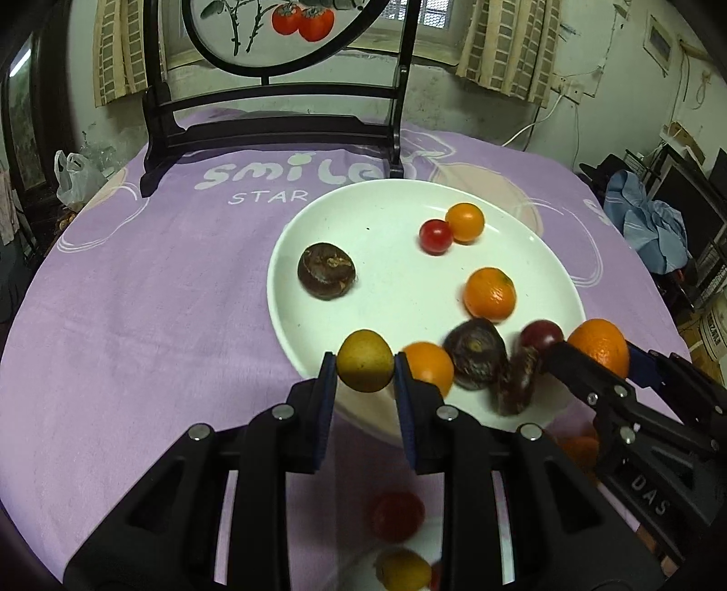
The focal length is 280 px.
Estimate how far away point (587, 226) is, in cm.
31.1
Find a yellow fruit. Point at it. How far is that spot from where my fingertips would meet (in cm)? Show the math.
Where the fingertips would meet: pixel (362, 361), depth ≈ 13.1 cm
Yellow fruit: pixel (365, 367), depth ≈ 11.0 cm
Ahead = object depth − fingertip depth = 11.0 − 13.1 = -2.1 cm
Right of the fingertips ≈ 0.1 cm
Down from the fingertips ≈ -0.3 cm
Total distance = √(ahead² + right² + down²) = √((-2.1)² + 0.1² + (-0.3)²) = 2.1 cm
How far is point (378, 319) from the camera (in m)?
0.197
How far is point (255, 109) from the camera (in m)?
0.774
